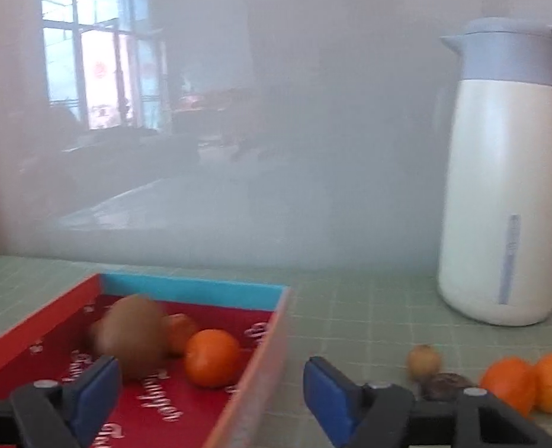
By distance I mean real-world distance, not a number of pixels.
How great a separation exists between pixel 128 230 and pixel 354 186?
0.30 m

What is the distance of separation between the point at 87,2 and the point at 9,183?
30.8 centimetres

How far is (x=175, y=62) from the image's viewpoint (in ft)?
1.63

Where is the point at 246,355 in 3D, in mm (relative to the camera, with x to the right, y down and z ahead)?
(-21, 98, 322)

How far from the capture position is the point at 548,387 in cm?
22.6

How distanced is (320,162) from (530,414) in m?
0.34

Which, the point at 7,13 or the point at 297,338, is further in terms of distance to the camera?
the point at 7,13

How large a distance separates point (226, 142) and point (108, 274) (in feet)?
0.74

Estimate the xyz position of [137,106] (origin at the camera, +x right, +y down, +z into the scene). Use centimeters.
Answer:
(-16.9, -15.0, 52.2)

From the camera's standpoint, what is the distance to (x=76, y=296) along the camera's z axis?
319mm

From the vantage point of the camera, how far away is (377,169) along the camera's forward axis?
1.560ft

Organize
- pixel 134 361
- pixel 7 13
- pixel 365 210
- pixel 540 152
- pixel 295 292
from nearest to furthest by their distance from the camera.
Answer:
pixel 134 361
pixel 540 152
pixel 295 292
pixel 365 210
pixel 7 13

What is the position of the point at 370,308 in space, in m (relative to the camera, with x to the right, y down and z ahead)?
(0.089, 0.077, 0.402)

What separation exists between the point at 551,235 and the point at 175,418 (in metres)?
0.33

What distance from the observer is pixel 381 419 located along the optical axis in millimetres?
78

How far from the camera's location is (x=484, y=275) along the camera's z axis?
1.141 feet

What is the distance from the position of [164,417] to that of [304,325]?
15.8 cm

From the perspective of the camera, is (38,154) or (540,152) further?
(38,154)

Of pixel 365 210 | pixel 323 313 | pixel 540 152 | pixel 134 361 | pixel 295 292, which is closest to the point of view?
pixel 134 361

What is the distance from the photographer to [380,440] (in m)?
0.07

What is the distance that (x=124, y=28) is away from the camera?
0.50 metres

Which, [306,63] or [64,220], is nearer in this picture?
[306,63]

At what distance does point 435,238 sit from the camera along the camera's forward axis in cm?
47.6
